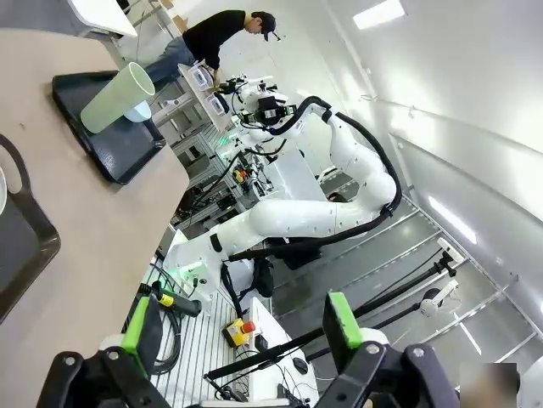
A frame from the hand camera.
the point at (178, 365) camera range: 0.69 m.
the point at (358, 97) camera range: 4.16 m.
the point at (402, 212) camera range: 4.20 m.
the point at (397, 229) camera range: 4.04 m.
